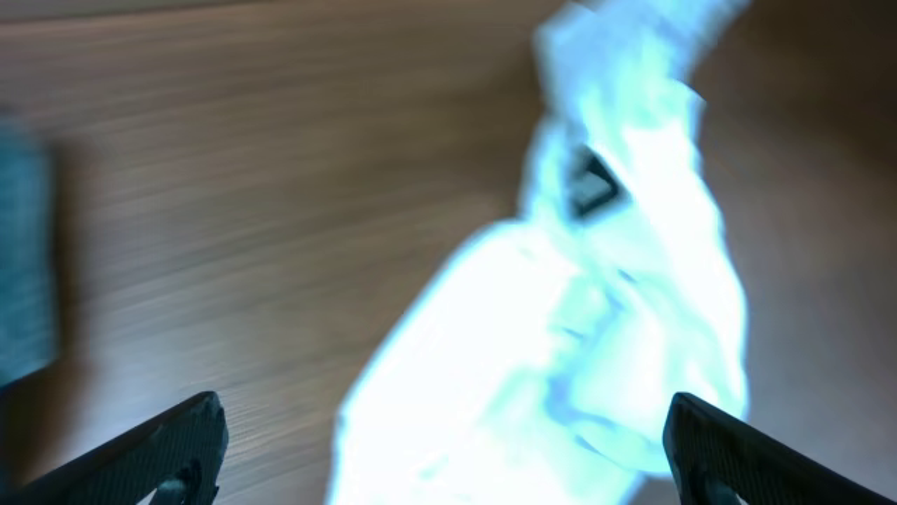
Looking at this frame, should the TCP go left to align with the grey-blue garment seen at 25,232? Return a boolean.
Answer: True
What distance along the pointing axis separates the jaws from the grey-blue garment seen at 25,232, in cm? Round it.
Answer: About 21 cm, forward only.
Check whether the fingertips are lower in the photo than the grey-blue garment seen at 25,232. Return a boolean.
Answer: True.
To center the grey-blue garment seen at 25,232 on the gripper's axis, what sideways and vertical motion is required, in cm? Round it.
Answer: Move the gripper 29 cm left and 5 cm down.
